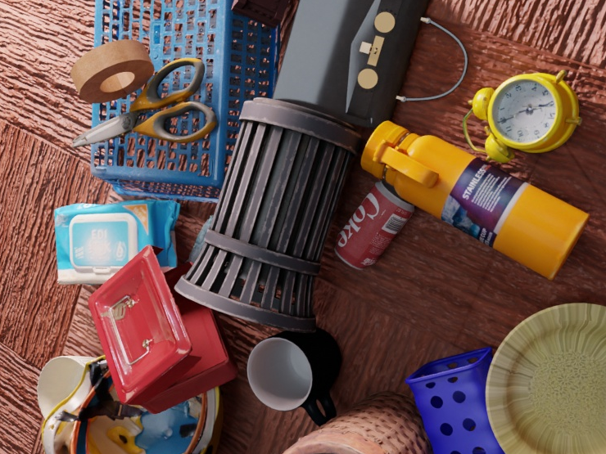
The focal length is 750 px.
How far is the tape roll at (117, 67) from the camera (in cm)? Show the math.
Opposite edges: (74, 84), (149, 56)
Real span across the line of sight: about 9.4 cm
Span in pixels = sqrt((149 - 74)^2 + (84 - 56)^2) = 80 px
Distance from the camera = focal length * real span / span in pixels = 750 * 9.4 / 80 = 88.1 cm
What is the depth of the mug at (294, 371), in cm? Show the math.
Opposite edges: (317, 328), (317, 426)
Real span across the line of sight: about 11.4 cm
Span in pixels = 426 - 328 = 98 px
Distance from the camera = focal length * real span / span in pixels = 750 * 11.4 / 98 = 87.2 cm
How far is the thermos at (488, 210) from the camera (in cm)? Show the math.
Opposite edges: (368, 137), (572, 248)
Real span across the line of sight: about 24.0 cm
Span in pixels = sqrt((572 - 368)^2 + (248 - 137)^2) = 232 px
Distance from the camera = focal length * real span / span in pixels = 750 * 24.0 / 232 = 77.6 cm
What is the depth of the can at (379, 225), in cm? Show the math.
Opposite edges: (396, 195), (345, 263)
Real span across the line of sight: about 9.8 cm
Span in pixels = sqrt((396 - 345)^2 + (263 - 195)^2) = 85 px
Distance from the camera = focal length * real span / span in pixels = 750 * 9.8 / 85 = 86.5 cm
